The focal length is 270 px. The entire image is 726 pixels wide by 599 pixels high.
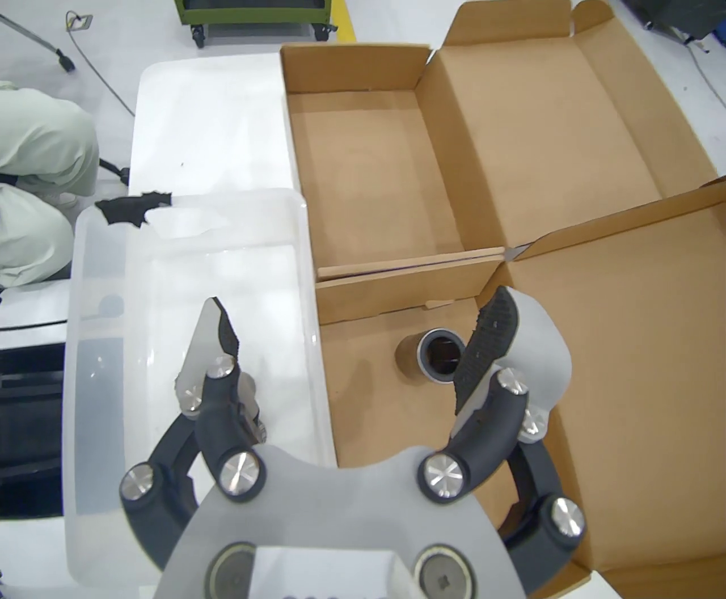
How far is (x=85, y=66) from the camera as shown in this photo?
40.64 inches

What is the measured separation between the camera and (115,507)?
24.7 centimetres

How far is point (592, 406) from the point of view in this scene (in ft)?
0.761

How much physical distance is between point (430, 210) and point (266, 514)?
14.31 inches

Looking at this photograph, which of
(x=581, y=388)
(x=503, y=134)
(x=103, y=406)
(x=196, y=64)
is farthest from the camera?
(x=196, y=64)

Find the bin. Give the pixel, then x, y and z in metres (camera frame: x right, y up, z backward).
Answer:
(186,273), at (-0.196, 0.016, -0.313)

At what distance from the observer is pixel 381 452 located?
28.3 cm

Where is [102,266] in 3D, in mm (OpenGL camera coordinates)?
(-228, 18, -237)

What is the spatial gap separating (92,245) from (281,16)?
1415mm

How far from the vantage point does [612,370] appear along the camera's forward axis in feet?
0.752

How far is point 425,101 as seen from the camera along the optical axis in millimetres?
393

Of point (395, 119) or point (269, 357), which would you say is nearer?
point (269, 357)

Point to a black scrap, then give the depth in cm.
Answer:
(132, 207), 23.0 cm

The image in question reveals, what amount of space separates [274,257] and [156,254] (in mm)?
138

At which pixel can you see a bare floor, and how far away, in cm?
[401, 24], 135.6 cm

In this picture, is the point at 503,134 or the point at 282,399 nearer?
the point at 282,399

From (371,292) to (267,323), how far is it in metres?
0.124

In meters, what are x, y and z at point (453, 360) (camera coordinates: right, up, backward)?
(0.094, -0.071, -0.258)

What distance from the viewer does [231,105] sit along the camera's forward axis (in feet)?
1.250

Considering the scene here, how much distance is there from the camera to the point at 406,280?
10.80 inches
